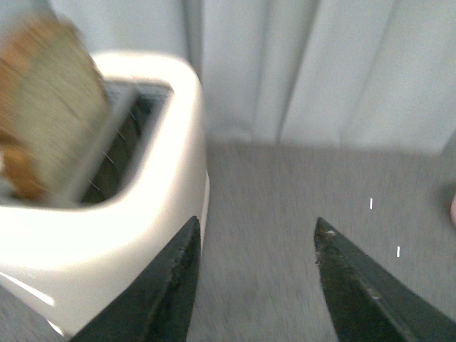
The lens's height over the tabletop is 11.3 inches.
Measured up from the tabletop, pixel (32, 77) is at 8.6 inches.
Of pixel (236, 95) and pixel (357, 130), pixel (357, 130) is lower.
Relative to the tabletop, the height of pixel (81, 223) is 6.6 inches.
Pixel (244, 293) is 0.0 inches above the tabletop.
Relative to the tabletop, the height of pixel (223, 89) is 3.9 inches.
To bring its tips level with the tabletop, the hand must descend 7.9 inches.
